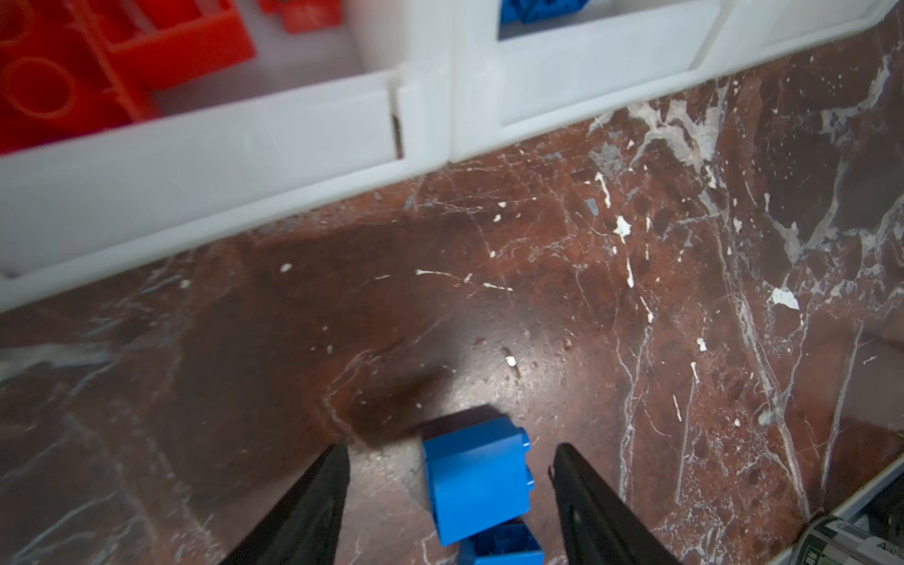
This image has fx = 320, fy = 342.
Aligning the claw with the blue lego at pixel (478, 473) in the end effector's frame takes 0 in right and 1 in down.
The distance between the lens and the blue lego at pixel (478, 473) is 5 in.
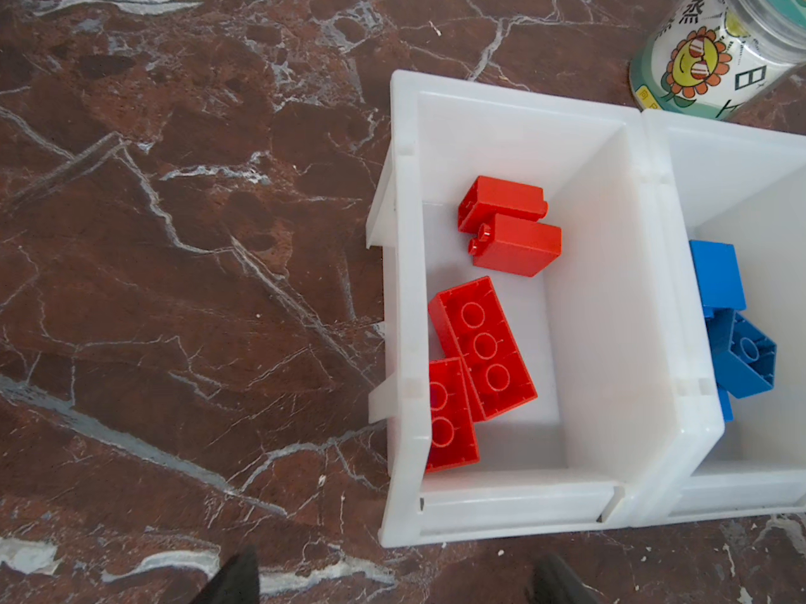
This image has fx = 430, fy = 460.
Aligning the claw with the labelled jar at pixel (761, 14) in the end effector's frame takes 8 in right and 5 in up.
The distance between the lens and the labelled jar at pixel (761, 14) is 9 in.
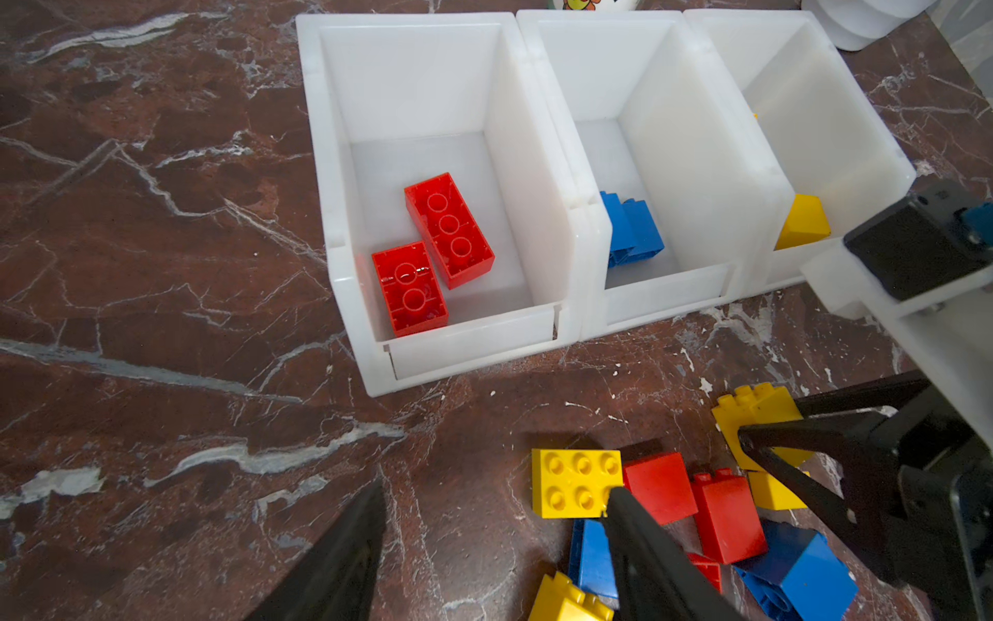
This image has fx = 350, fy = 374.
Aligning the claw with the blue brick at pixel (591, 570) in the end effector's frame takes 2 in right and 4 in down.
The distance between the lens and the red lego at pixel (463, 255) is 9 in.
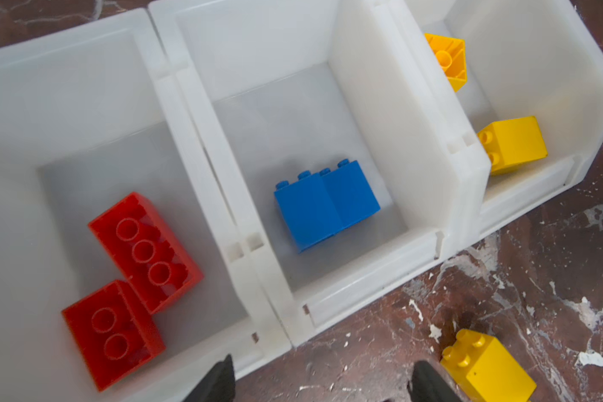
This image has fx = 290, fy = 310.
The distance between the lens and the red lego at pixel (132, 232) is 7 in.
